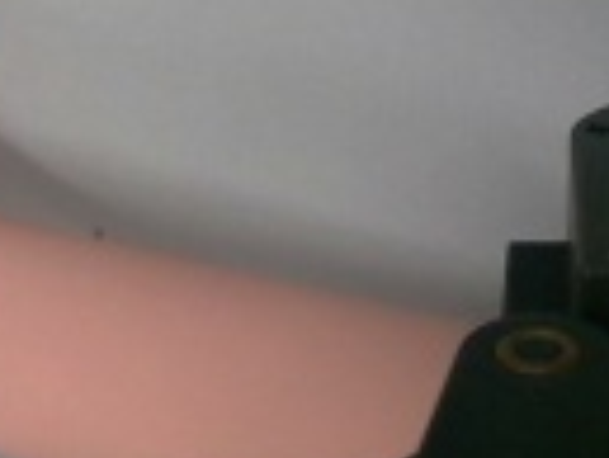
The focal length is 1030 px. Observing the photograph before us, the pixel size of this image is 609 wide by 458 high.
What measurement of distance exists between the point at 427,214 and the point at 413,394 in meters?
0.033

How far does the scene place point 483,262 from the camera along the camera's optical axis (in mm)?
119

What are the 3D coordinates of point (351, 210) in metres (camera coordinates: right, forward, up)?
(0.006, 0.124, 0.002)

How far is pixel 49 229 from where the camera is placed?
0.437ft

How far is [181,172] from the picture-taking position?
0.130 m

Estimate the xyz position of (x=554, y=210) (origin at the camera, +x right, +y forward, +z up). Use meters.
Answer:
(0.029, 0.116, 0.002)

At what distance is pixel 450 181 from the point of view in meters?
0.122

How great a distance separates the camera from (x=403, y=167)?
0.404 ft

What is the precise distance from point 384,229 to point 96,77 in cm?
4.1

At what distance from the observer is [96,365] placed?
0.101m

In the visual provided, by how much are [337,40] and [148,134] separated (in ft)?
0.083

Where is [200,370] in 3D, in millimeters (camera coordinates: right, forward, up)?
(-9, 99, -12)

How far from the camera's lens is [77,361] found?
10.2 centimetres

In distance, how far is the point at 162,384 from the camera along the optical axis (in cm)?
9.9

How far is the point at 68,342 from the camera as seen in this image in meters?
0.103
